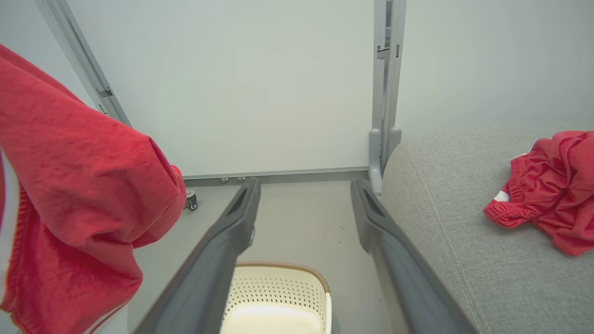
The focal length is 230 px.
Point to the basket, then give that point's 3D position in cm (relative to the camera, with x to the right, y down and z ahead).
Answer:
(279, 287), at (-4.1, 29.1, 53.8)

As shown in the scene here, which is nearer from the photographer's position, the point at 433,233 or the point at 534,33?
the point at 433,233

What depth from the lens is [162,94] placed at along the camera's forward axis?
831 mm

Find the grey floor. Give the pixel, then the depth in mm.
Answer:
(301, 218), 818 mm

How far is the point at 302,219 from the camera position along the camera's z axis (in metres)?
0.813

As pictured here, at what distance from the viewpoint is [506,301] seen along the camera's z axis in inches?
8.68

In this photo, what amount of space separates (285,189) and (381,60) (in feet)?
1.938

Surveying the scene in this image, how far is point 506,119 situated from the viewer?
0.716m

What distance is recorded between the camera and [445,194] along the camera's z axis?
354mm

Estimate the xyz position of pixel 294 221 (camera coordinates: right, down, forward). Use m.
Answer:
(-0.005, 0.200, 0.808)

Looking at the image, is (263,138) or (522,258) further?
(263,138)

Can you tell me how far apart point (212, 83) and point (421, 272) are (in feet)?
2.802

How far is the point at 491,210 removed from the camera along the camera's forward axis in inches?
10.63

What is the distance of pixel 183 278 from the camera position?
0.061 meters

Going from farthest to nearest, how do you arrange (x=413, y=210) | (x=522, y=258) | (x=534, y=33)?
1. (x=534, y=33)
2. (x=413, y=210)
3. (x=522, y=258)

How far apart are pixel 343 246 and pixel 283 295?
0.239 meters

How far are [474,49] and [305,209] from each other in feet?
2.363

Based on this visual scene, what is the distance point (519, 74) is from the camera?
644 millimetres

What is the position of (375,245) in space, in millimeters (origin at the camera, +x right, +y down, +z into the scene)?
(27, 27, 78)
